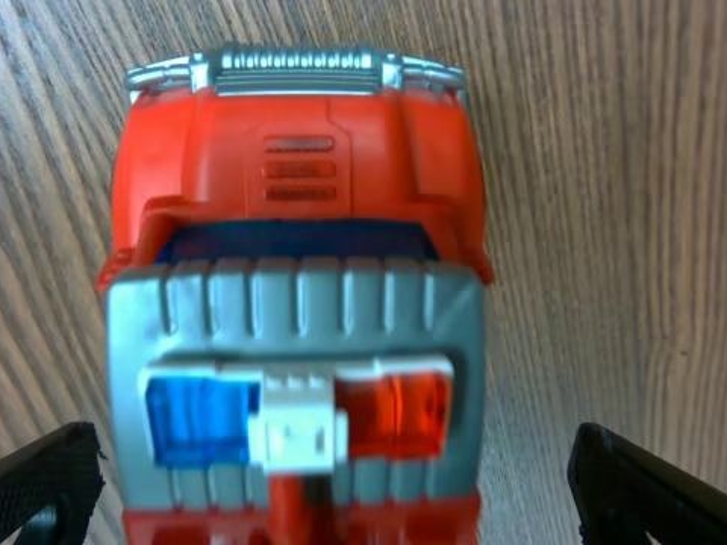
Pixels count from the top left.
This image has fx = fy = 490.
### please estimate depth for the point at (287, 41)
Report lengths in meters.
0.097 metres

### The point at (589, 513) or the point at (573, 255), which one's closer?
the point at (589, 513)

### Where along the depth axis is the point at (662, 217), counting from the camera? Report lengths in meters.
0.122 metres

